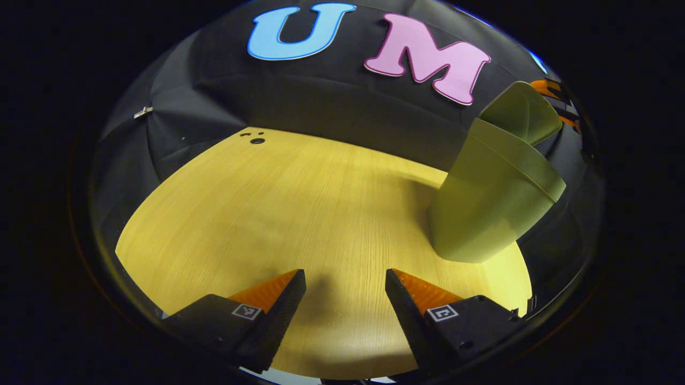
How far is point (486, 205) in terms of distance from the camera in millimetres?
196

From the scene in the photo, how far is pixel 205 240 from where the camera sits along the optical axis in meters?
0.219

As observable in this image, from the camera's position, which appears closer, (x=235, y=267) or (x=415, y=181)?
(x=235, y=267)

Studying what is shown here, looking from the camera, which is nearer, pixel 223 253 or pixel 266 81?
pixel 223 253

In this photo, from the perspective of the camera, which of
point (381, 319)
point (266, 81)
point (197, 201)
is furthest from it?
point (266, 81)

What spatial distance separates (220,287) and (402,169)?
0.631m

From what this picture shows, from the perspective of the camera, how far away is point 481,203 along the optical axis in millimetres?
207

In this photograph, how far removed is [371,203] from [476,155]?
26.3cm

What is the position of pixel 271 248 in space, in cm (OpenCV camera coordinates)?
(-11.7, 9.7, 25.3)

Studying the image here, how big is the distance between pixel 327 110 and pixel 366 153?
233 mm

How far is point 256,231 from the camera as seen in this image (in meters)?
0.270

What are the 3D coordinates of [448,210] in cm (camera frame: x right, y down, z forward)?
(22.0, 3.4, 30.7)

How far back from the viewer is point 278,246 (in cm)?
25.9

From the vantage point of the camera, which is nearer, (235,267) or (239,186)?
(235,267)

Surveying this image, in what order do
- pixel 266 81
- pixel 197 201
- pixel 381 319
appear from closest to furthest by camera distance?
pixel 381 319, pixel 197 201, pixel 266 81

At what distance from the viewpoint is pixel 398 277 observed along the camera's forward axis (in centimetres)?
12.6

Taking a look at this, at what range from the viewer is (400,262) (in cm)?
28.3

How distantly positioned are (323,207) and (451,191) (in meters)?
0.278

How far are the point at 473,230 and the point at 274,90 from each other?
71.0 cm

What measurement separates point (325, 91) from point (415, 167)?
46.3cm

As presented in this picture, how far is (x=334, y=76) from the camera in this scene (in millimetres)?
404

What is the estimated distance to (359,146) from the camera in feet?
2.192

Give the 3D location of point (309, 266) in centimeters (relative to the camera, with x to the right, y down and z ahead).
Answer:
(-5.2, 12.6, 24.6)
